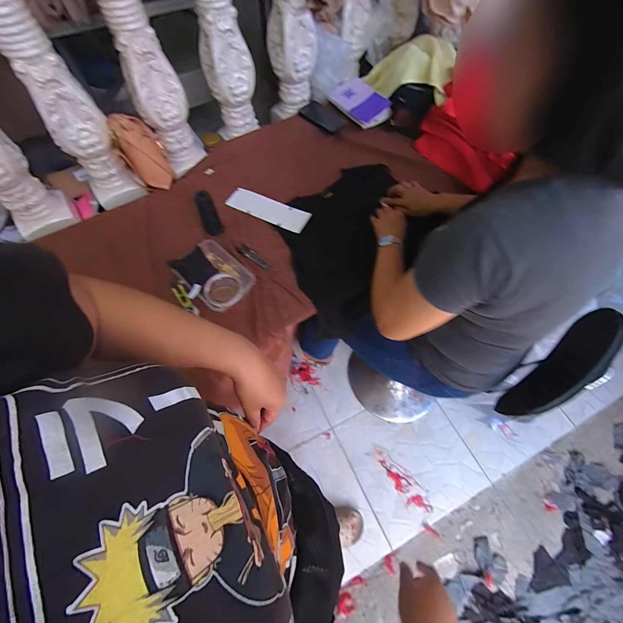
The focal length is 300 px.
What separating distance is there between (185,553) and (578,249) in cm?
50.5

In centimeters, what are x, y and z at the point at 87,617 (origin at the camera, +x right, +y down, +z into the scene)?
(-10.1, 13.8, 13.3)

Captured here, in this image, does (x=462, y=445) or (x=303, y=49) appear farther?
(x=462, y=445)

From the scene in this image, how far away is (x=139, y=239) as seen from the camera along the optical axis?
2.560 ft

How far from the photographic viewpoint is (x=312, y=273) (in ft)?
2.60

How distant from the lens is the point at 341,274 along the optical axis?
0.80 m

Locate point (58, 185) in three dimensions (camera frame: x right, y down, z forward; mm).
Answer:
(-740, -368, 866)

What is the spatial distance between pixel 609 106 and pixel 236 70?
0.79 metres

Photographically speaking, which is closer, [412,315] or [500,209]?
[500,209]

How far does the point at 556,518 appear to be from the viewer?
102.2 cm

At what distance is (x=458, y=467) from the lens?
3.594ft

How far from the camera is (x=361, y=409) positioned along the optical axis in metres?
1.18

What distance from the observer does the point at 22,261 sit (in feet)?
0.73

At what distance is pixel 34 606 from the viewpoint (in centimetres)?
12.7

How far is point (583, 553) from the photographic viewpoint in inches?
38.99

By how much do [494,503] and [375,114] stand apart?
1364 mm

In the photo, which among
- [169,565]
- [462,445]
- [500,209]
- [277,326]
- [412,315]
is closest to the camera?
[169,565]

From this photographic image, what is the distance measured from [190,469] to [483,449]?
1.25 meters

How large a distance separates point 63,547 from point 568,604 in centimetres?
145.8

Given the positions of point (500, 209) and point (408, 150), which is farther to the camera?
point (408, 150)

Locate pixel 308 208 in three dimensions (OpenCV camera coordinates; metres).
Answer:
(-0.007, -0.276, 0.789)

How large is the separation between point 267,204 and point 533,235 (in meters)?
0.61

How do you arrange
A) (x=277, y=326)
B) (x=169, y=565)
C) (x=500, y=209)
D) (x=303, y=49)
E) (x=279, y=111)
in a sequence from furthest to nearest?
(x=279, y=111) > (x=303, y=49) > (x=277, y=326) > (x=500, y=209) > (x=169, y=565)
